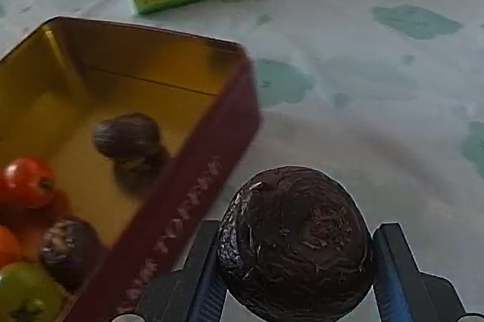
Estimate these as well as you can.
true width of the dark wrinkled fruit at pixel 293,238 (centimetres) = 4
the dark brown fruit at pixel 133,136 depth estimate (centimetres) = 26
